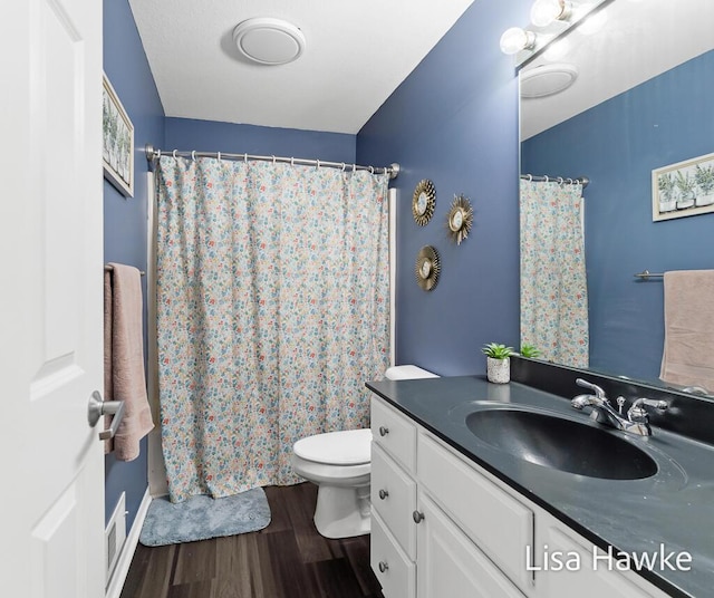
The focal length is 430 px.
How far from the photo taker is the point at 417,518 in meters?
1.27

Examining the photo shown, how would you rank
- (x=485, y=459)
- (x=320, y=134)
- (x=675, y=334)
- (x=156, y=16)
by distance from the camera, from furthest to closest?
(x=320, y=134), (x=156, y=16), (x=675, y=334), (x=485, y=459)

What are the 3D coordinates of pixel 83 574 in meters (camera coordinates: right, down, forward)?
(-0.54, 0.55, 0.85)

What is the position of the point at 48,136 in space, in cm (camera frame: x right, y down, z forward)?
(-51, -27, 71)

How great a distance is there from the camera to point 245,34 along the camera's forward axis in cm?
205

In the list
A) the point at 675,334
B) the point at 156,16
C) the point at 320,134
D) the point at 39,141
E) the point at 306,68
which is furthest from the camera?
the point at 320,134

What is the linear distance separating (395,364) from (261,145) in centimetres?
189

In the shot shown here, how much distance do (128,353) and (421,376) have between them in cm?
135

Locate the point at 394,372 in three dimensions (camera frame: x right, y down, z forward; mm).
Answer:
(206, 402, 2371)

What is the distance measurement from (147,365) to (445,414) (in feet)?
6.15

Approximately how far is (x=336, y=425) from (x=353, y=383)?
0.29m

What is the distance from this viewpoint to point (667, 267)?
1.13 m

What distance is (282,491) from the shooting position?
2.58 metres

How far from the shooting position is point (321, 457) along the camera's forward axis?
197 centimetres

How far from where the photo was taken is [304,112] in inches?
118

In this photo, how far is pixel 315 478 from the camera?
1.98m

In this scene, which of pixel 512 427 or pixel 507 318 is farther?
pixel 507 318

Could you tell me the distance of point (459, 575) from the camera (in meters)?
1.04

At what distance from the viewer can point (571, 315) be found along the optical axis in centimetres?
145

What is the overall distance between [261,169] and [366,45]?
89 centimetres

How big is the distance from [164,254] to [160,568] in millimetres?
1547

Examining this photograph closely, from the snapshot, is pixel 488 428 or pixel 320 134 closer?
pixel 488 428

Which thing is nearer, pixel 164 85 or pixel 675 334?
pixel 675 334
